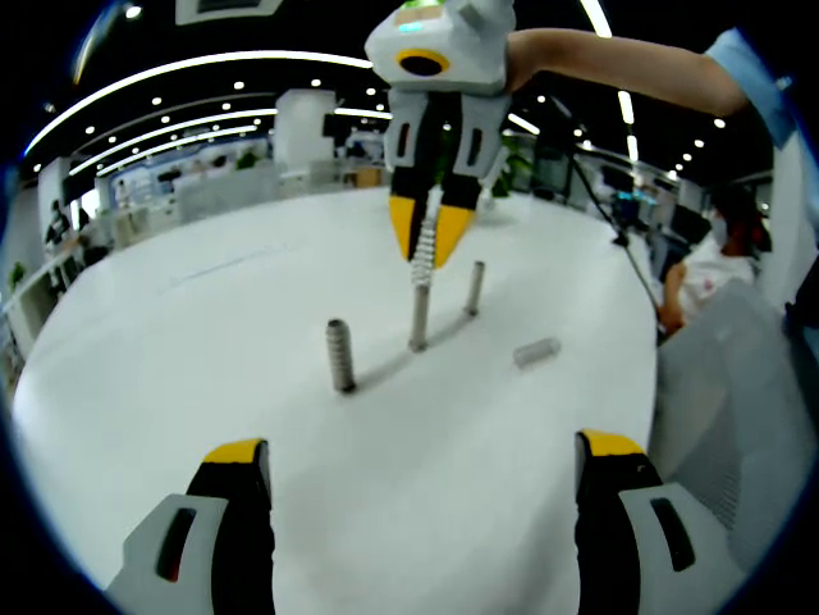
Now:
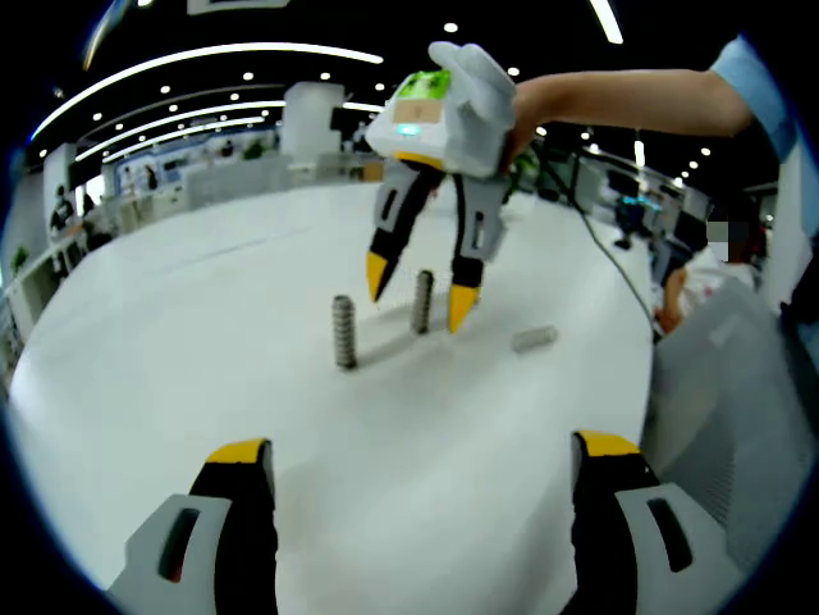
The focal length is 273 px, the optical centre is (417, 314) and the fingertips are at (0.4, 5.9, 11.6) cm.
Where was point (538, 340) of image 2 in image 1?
[541, 352]
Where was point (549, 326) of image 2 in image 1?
[552, 337]
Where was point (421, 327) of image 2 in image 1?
[419, 343]
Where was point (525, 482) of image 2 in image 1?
[527, 494]
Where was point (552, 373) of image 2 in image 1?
[555, 386]
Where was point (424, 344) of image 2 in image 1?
[422, 360]
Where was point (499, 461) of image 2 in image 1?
[501, 477]
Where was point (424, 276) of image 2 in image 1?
[420, 289]
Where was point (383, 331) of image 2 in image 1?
[380, 351]
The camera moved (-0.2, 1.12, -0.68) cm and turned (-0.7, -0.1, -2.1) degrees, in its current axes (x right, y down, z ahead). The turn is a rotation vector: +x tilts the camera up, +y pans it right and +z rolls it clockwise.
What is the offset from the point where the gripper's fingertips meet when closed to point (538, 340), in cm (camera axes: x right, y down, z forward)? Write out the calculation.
In image 1: (541, 352)
Lens distortion: too large to triangulate
Depth by eye ≈ 23.9 cm
Right of the camera ≈ 11.4 cm
Down from the camera ≈ 2.5 cm
Offset = (right, down, depth) - fingertips = (11.4, 2.5, 23.9) - (0.4, 5.9, 11.6) = (11.0, -3.4, 12.3) cm
Between the fingers? no
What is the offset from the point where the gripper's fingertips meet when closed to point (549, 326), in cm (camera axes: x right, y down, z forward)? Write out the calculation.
In image 1: (552, 337)
Lens distortion: too large to triangulate
Depth by eye ≈ 25.1 cm
Right of the camera ≈ 13.2 cm
Down from the camera ≈ 1.2 cm
Offset = (right, down, depth) - fingertips = (13.2, 1.2, 25.1) - (0.4, 5.9, 11.6) = (12.8, -4.7, 13.5) cm
Between the fingers? no
